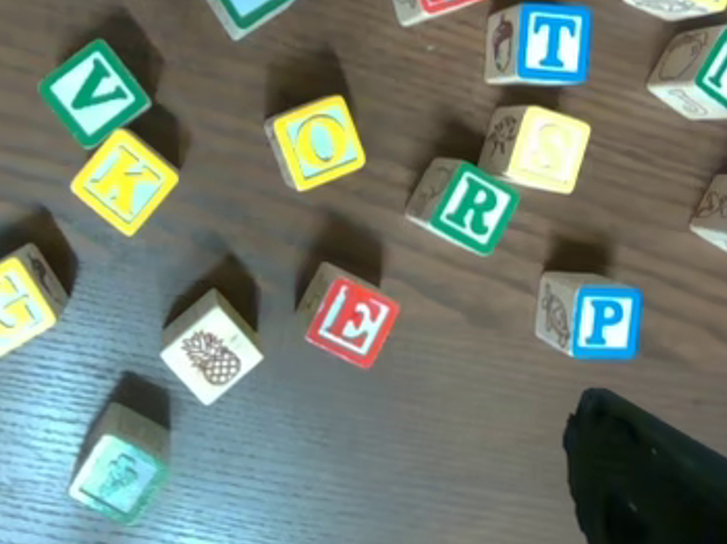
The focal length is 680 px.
[request] Would the green cube located at [98, 98] be cut away before the middle if you cropped the photo bit by bit from its right side?
[reply] No
[request] If each half of the frame held a separate inventory, which half's inventory, left or right, would be missing the green cube located at [98, 98]?
[reply] Right
[request] If the image were rotated by four quarter turns, would the plain yellowish cube located at [9, 304] sit on the left or right?
[reply] Left
